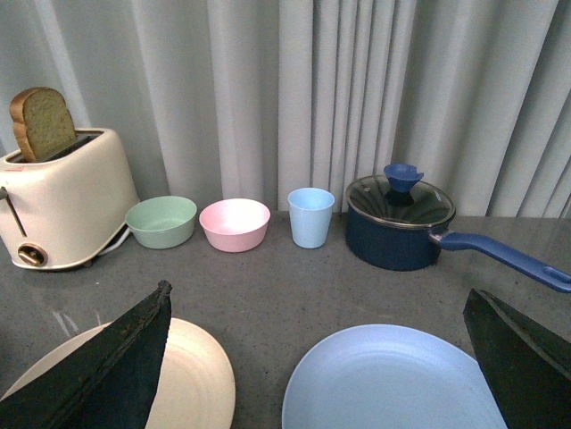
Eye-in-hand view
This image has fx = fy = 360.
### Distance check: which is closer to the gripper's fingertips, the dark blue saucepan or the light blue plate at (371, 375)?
the light blue plate

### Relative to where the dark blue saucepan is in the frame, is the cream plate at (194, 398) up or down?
down

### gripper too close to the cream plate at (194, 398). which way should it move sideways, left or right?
right

